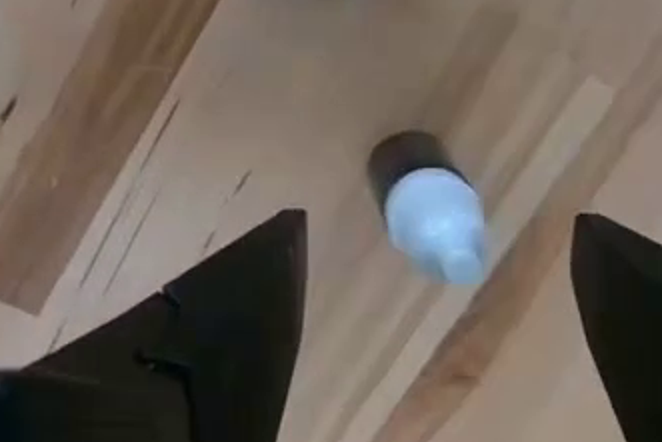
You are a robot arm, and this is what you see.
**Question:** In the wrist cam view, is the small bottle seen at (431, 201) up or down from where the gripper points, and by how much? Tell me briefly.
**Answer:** Jog 0.4 cm up.

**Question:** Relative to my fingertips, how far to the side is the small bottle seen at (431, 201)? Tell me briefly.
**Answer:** 0.3 cm to the left, approximately.

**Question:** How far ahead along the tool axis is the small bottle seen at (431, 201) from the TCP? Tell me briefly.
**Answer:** 1.0 cm from the fingertips.

